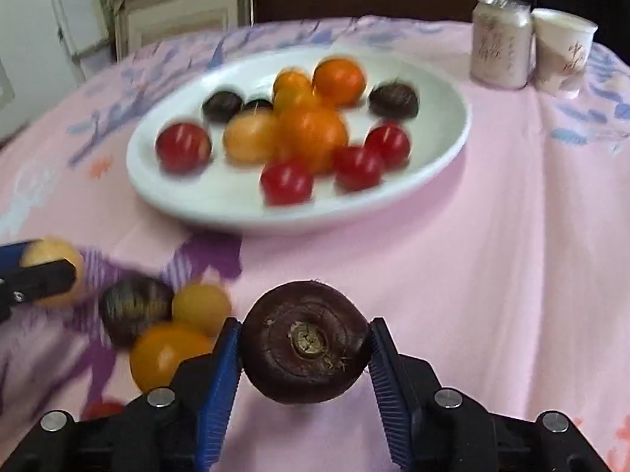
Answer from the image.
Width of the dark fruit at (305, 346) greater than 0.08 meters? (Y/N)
N
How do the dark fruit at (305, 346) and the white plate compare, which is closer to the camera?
The nearer one is the dark fruit.
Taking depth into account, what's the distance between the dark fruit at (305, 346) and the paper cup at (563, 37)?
roughly 0.361 meters
